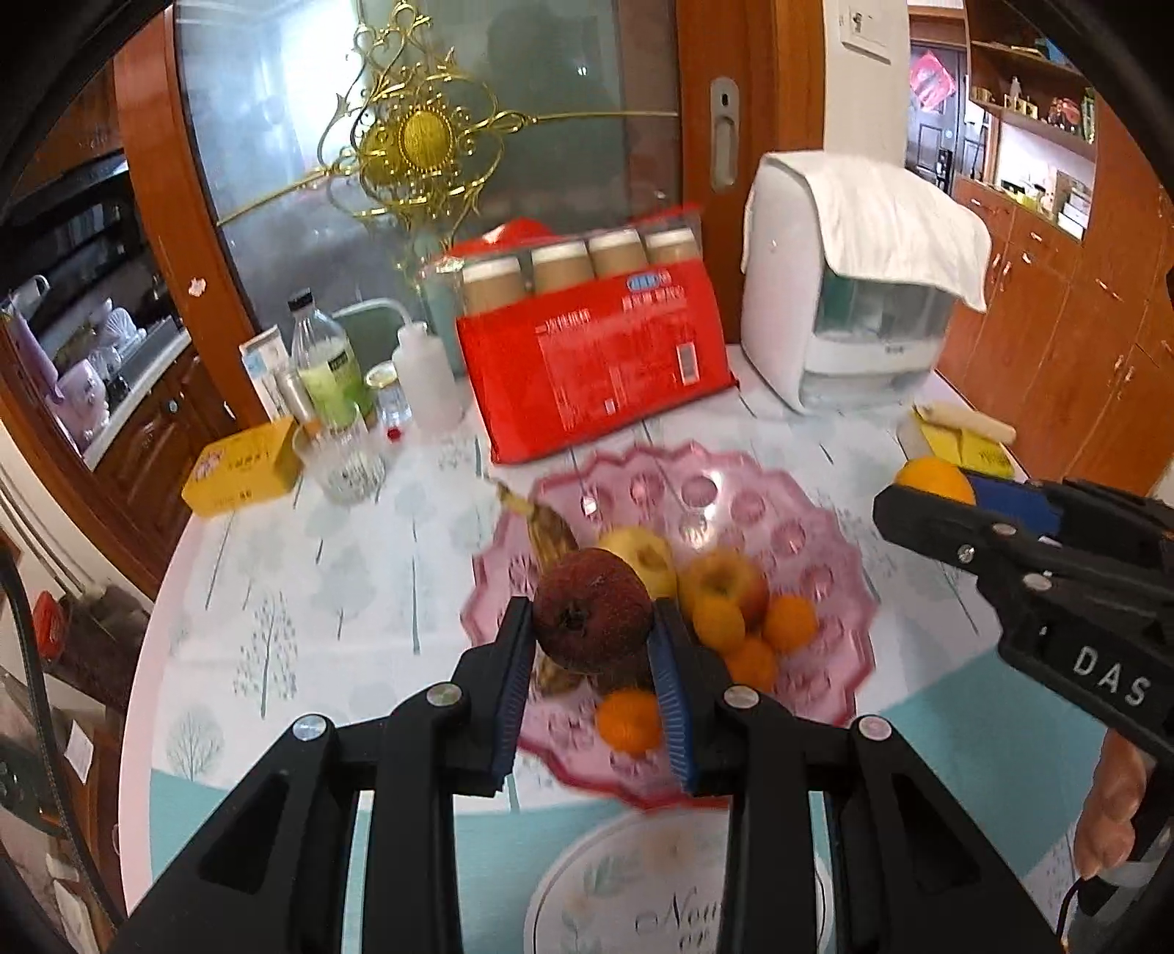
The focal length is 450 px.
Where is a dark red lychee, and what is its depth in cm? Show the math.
Position in the image: (591, 623)
Endpoints: (559, 561), (619, 660)
Size in the image = sqrt((619 - 559)**2 + (660 - 561)**2) = 116 px
Actual size ~ 3.0 cm
Distance = focal length * actual size / size in the image = 450 * 3.0 / 116 = 11.6 cm
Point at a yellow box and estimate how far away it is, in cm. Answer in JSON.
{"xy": [243, 470], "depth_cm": 44.0}
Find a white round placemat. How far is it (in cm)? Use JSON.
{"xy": [624, 881], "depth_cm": 21.3}
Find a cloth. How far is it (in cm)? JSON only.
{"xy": [899, 227], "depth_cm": 30.2}
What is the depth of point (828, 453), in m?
0.446
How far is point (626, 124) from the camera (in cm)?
40.3
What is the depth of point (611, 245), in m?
0.404
